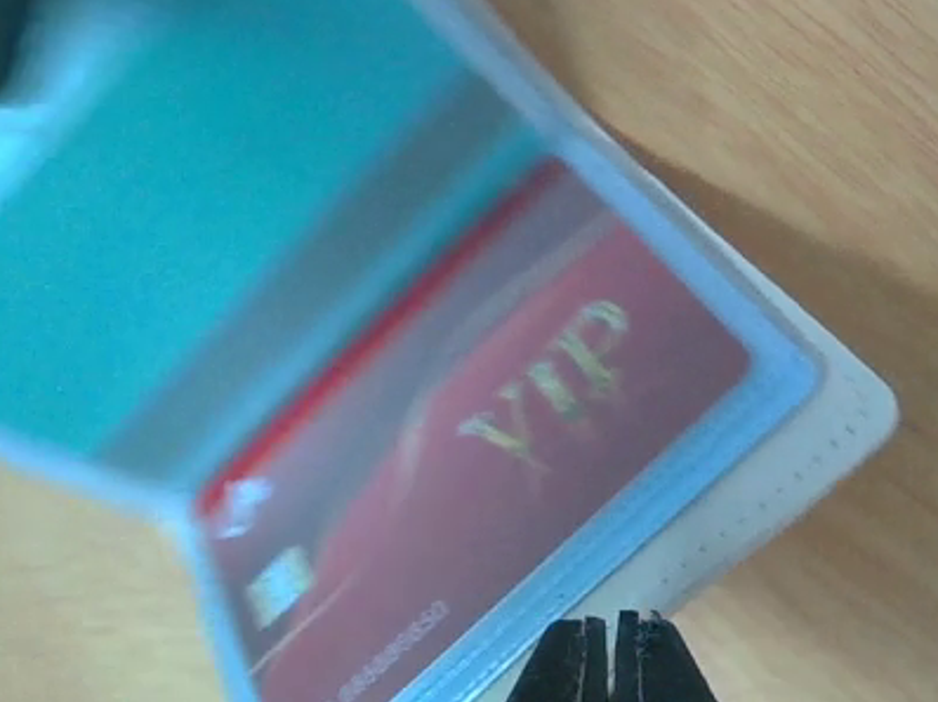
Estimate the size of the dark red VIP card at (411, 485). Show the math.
True span ≈ 8.3 cm
Edge pixels: (243, 640), (658, 260)
Apparent span = √((658 − 243)² + (640 − 260)²) = 563 px
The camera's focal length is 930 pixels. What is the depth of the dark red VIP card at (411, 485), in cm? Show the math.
Distance from the camera = focal length × true span ÷ apparent span = 930 × 8.3 ÷ 563 = 13.7 cm
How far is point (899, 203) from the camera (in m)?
0.150
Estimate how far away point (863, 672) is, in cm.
15.1
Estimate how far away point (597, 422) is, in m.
0.122
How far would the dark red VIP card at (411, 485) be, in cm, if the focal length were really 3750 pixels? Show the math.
Distance from the camera = focal length × true span ÷ apparent span = 3750 × 8.3 ÷ 563 = 55.3 cm
